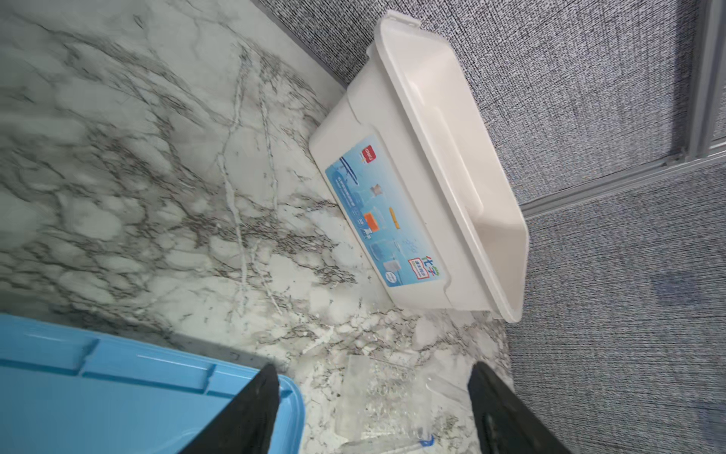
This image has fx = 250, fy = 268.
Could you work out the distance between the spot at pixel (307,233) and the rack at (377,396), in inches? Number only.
8.5
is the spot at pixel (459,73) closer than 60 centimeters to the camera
Yep
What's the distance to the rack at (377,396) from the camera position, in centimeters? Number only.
32.9
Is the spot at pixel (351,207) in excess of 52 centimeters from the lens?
Nope
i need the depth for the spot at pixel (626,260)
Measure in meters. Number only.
0.625
